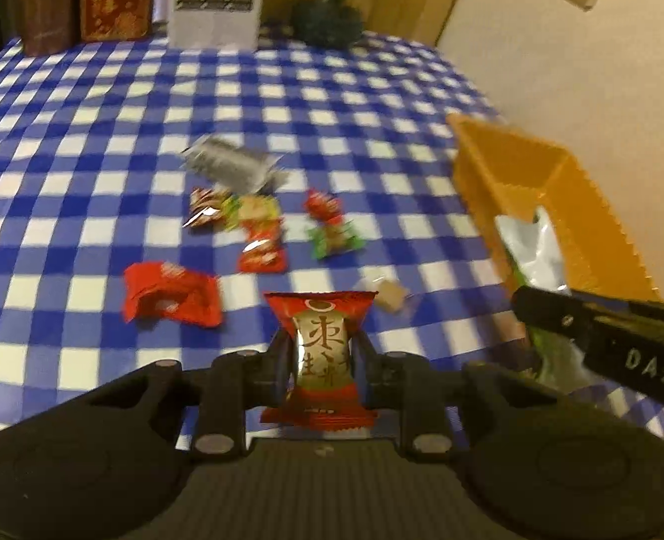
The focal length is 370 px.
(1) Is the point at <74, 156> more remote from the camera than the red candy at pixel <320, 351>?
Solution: yes
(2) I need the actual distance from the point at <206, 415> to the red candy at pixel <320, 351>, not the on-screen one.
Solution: 71 millimeters
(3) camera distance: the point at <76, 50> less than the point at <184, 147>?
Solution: no
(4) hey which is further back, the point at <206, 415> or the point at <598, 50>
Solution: the point at <598, 50>
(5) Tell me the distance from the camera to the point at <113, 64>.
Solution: 390 millimeters
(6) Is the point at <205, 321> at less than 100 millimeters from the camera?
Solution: no
